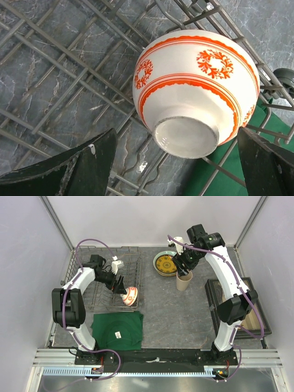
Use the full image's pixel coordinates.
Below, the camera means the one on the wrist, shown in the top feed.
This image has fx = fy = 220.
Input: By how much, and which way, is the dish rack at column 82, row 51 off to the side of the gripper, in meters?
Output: Left by 0.088 meters.
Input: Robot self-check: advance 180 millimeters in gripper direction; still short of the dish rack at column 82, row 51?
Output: Nope.
